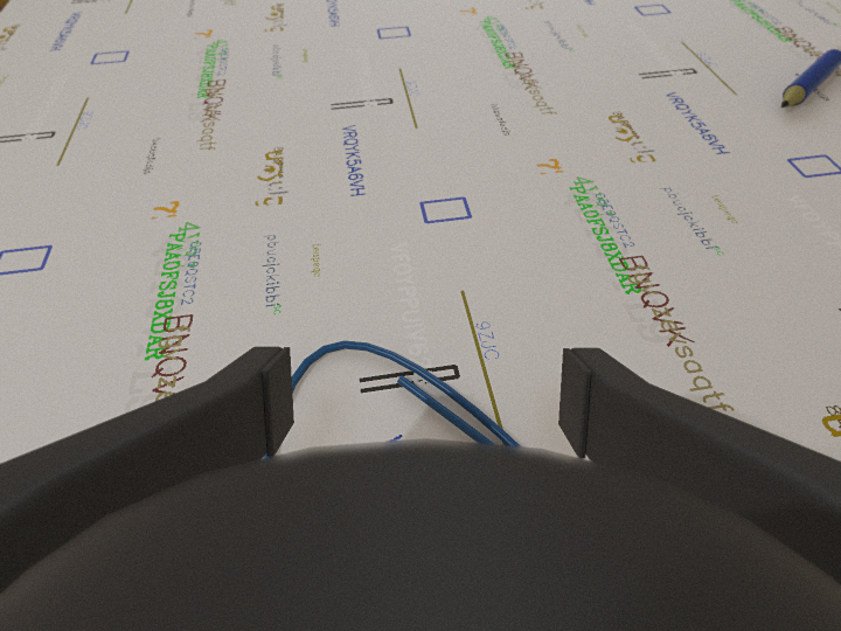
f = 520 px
Looking at the image, how far left or right of the fingertips is the marker?
Answer: right by 24.5 cm
Should the arm shift up or down, in the image from its camera, to be aimed at the marker?
Answer: up
what correction lines the end effector up with point (x=230, y=131)? horizontal and vertical
Answer: left by 12.3 cm; up by 9.3 cm
Does aligning the hand with point (x=467, y=293) involve moving right? (yes/no)
Answer: yes
Is point (x=116, y=222) sitting left or right of the fingertips?
Answer: left
Would the marker remain out ahead of the end effector after it moves 10 cm forward? (yes/no)
Answer: yes
How deep is point (x=116, y=222) relative to the fingertips, in the gripper's pointing direction?
Answer: 14.0 cm
